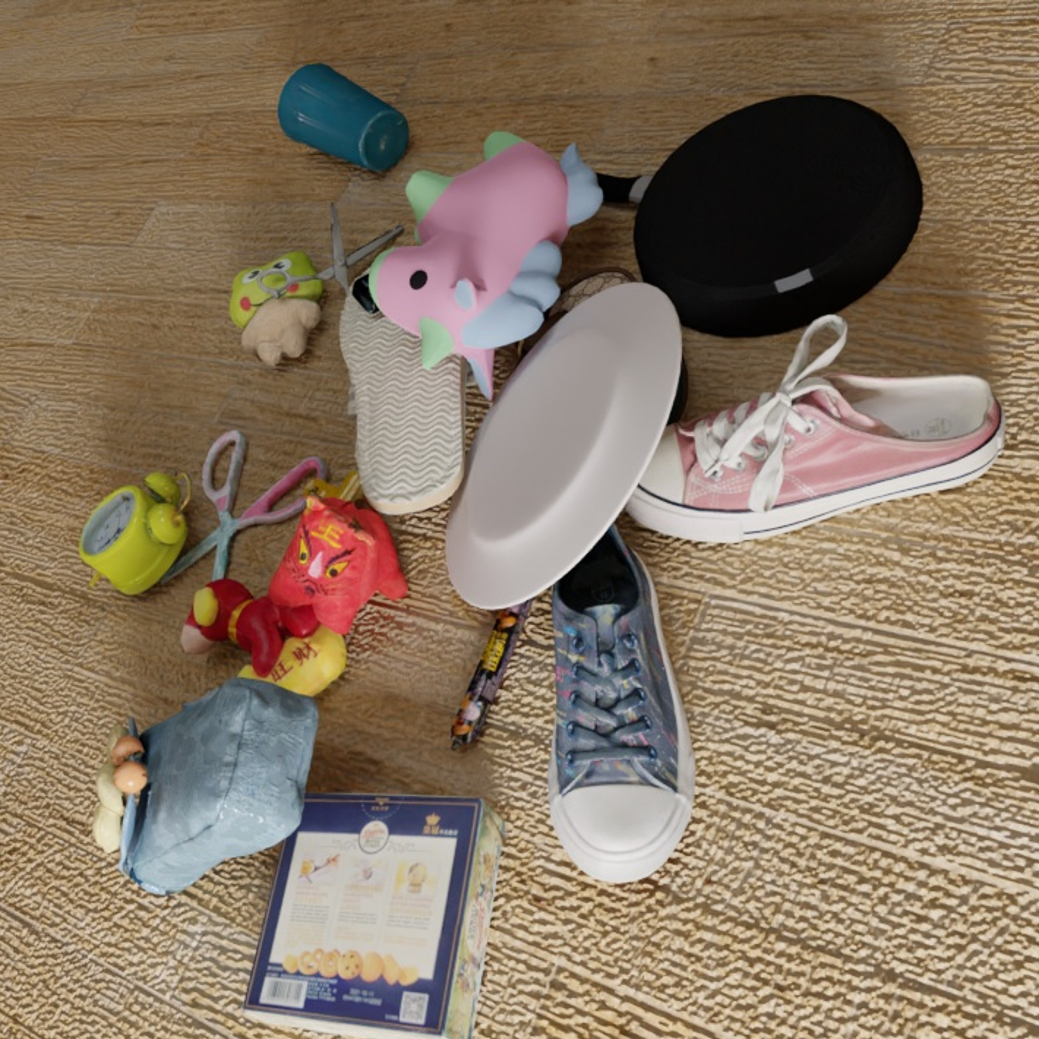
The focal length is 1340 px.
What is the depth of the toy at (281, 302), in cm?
119.2
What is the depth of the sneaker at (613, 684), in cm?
80.7
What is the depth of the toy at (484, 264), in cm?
100.7
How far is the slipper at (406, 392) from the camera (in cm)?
105.4
